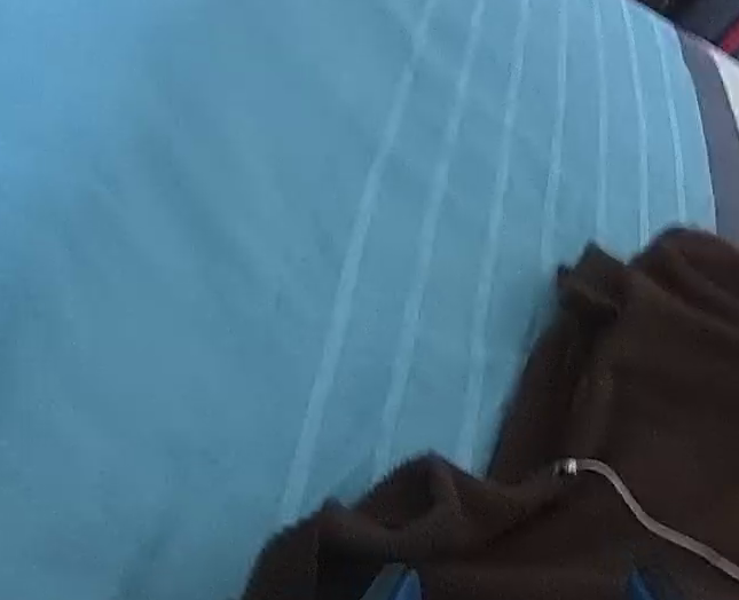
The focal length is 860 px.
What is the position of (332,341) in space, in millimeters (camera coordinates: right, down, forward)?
(-10, 11, 228)

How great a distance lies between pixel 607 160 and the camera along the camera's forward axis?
344mm

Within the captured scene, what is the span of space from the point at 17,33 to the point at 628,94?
278mm

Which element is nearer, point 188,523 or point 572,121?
point 188,523

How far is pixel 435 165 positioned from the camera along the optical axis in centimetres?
29.2

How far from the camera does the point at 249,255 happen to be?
0.234m

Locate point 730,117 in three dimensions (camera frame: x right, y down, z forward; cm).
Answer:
(19.5, -10.6, 43.7)

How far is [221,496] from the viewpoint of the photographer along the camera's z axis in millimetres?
188

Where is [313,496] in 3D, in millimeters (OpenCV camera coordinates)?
(-14, 45, 197)

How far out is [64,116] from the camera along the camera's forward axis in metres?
0.235

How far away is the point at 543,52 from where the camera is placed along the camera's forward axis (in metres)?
0.379

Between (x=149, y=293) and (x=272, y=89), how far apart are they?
0.319 ft

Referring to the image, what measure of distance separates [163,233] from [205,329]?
0.104 ft

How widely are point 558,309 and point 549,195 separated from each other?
6.0 cm

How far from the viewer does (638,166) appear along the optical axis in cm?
35.5

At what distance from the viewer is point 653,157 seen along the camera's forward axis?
1.209ft

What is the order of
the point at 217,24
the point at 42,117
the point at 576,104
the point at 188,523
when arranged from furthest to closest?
the point at 576,104
the point at 217,24
the point at 42,117
the point at 188,523

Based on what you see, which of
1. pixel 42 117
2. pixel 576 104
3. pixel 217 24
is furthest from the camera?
pixel 576 104

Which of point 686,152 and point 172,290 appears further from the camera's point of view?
point 686,152

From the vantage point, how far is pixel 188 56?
27.2 centimetres

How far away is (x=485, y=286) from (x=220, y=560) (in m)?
0.128

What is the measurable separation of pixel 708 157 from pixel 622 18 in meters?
0.112

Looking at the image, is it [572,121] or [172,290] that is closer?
[172,290]
